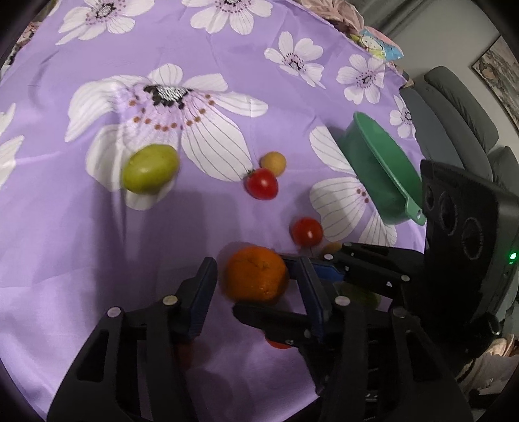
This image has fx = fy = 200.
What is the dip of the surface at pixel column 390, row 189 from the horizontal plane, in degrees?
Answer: 80°
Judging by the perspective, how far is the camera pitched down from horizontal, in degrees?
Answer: 51°
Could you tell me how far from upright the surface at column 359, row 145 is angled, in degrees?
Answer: 15°
